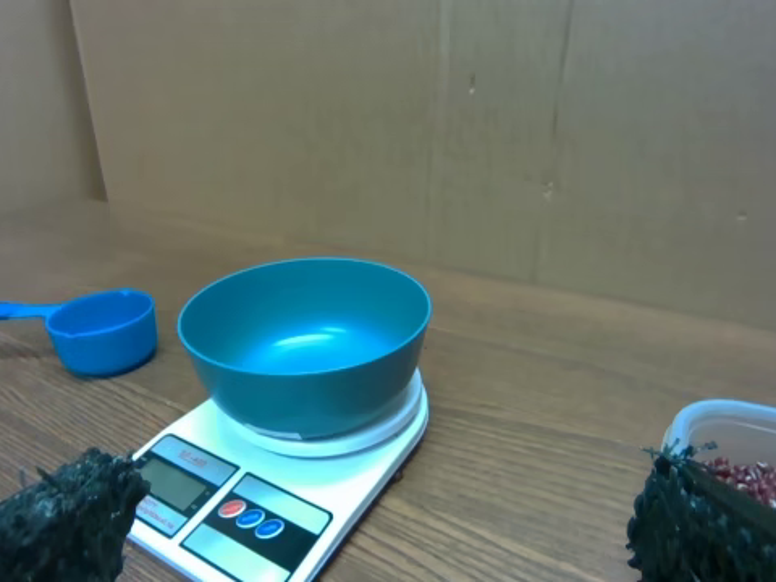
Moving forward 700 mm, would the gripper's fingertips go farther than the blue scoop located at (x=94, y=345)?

yes

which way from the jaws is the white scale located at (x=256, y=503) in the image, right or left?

left

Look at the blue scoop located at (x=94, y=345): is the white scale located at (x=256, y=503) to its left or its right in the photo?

right

